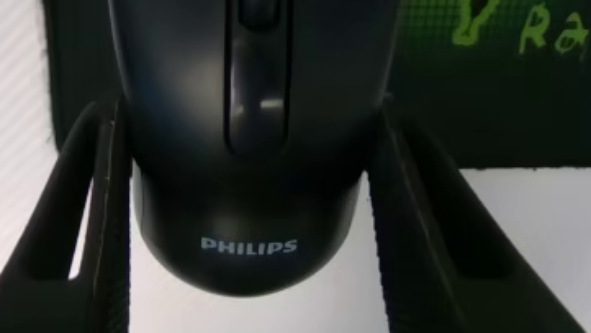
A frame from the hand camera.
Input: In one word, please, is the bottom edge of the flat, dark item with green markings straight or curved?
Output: Straight
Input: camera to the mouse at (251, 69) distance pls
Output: 9.5 centimetres
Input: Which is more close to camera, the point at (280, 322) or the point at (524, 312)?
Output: The point at (524, 312)
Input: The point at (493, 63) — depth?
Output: 22.5 centimetres
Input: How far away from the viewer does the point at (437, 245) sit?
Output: 8.8 centimetres
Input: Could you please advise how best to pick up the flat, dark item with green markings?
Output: Lift it gently by an edge.
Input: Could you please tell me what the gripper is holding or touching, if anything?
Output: The gripper's fingers appear to be holding a black Philips computer mouse by its sides.
